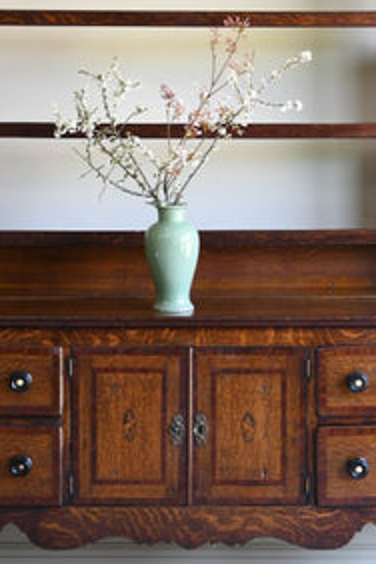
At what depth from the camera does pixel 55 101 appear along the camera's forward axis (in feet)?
14.5

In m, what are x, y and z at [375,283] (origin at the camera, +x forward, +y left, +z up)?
(4.40, -0.56, 0.00)

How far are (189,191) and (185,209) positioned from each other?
1.50 feet

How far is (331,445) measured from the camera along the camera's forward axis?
394cm

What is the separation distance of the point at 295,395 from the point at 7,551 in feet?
3.78

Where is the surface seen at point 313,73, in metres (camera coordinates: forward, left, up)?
(4.46, -0.38, 0.64)

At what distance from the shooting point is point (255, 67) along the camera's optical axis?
444cm

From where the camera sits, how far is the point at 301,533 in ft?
13.0

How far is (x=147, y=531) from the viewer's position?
3.96 metres

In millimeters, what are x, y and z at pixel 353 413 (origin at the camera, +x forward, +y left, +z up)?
(3933, -443, -351)

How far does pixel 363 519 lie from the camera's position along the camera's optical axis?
3.97 m

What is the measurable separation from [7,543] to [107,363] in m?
0.90

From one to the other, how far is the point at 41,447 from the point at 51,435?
42mm

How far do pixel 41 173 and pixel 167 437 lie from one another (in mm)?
995

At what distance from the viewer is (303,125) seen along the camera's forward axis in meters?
4.19

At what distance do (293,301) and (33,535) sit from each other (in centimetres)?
99

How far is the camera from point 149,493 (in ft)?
13.0

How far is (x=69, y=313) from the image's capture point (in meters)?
3.94
